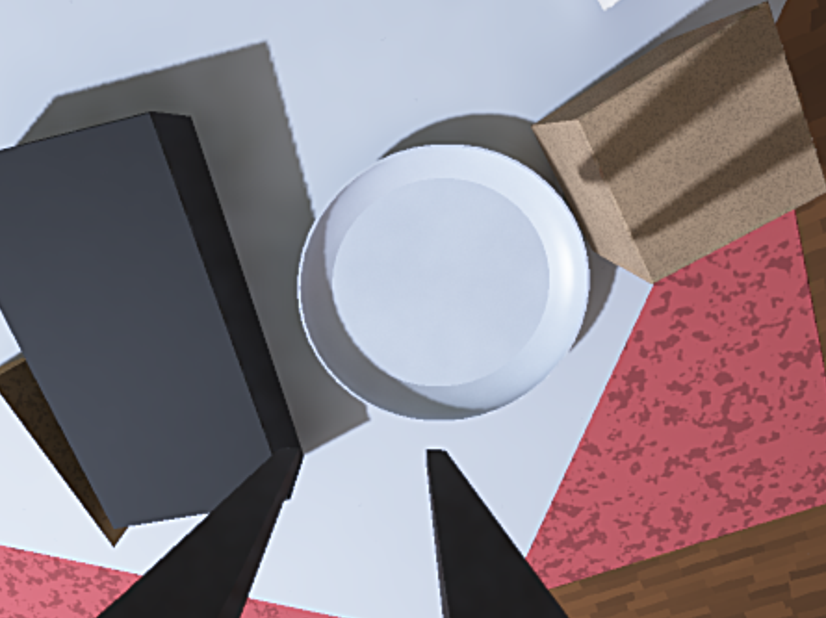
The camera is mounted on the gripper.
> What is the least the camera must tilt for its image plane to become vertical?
71°
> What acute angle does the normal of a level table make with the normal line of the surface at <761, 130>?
0°
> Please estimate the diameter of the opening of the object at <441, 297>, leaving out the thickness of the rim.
14.6 cm
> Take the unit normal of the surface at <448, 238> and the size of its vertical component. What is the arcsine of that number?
90°
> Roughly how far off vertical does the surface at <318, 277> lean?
57°
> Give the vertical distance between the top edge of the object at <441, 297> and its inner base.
1.3 cm
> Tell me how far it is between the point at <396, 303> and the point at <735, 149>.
16.0 cm
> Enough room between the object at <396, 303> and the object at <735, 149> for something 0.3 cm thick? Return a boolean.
true
